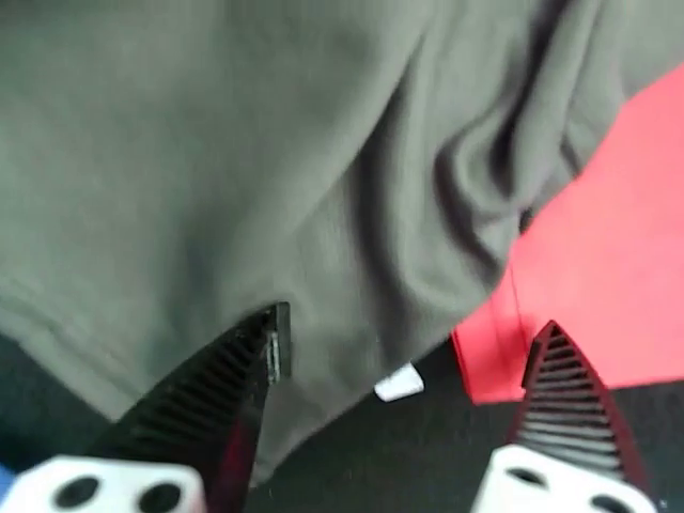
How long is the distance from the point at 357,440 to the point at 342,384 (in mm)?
27

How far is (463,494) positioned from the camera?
0.554ft

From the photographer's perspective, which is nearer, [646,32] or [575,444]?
[575,444]

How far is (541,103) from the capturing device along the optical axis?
122mm

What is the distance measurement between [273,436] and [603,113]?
133 mm

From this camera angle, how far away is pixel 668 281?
144 mm

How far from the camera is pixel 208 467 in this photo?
0.262ft

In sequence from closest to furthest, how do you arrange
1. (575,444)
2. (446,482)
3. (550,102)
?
(575,444), (550,102), (446,482)

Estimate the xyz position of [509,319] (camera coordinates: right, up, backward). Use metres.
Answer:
(0.053, -0.021, -0.144)

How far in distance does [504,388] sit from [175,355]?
0.099 meters

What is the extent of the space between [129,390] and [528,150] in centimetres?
12.8

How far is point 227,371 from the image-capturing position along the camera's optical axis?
104mm

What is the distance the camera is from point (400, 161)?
119mm

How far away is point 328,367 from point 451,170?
6.6 centimetres

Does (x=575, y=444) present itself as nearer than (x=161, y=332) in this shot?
Yes

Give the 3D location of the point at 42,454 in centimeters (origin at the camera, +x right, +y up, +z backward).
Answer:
(-9.1, -6.5, -15.3)

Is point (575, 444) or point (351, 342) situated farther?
point (351, 342)

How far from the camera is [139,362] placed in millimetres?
140

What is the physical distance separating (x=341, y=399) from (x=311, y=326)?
0.083 ft

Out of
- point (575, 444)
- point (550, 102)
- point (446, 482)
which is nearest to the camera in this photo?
point (575, 444)

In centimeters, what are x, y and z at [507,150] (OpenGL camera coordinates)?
(4.6, 2.6, -12.6)

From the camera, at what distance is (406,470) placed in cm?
16.4

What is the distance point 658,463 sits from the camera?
0.552 ft
